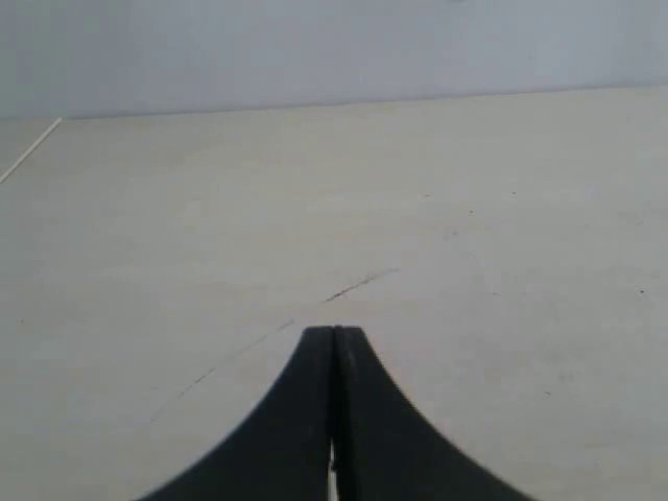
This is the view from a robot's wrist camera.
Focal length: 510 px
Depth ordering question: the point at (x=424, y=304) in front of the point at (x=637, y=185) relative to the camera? yes
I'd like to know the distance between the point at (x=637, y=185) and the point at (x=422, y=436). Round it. 0.49 m
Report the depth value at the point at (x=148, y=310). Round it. 0.38 m
